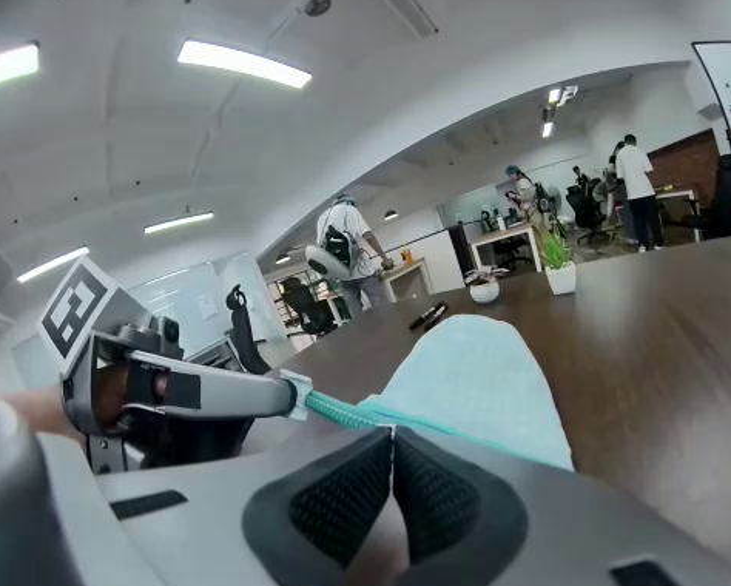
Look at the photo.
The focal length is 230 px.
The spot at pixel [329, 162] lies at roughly 334.9 cm from the camera.
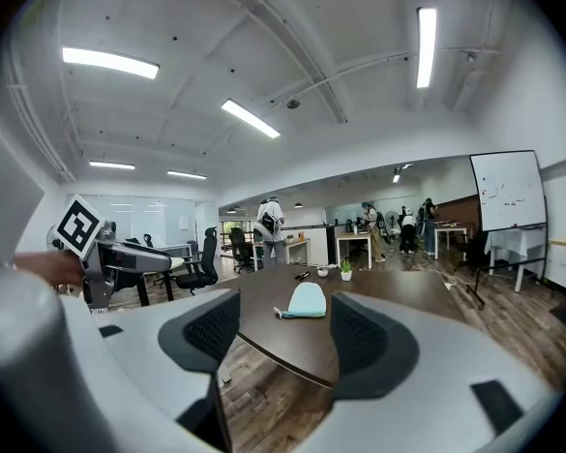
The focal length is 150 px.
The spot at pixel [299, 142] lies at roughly 346.8 cm from the camera.
